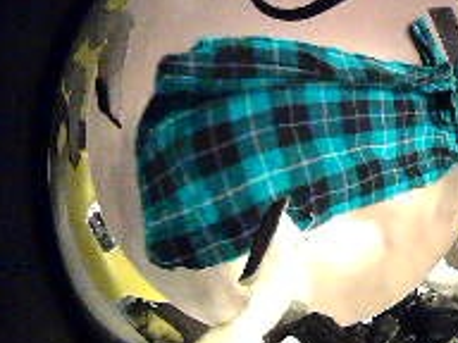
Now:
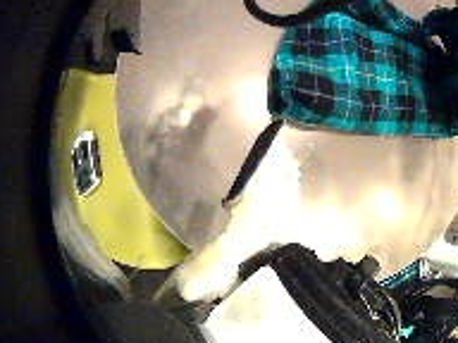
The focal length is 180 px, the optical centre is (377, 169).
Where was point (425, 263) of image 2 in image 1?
[426, 285]
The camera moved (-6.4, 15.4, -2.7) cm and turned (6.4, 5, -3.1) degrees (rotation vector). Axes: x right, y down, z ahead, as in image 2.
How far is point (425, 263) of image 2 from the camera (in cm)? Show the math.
In image 1: (426, 285)
Lens distortion: too large to triangulate
Depth by eye: about 52.6 cm
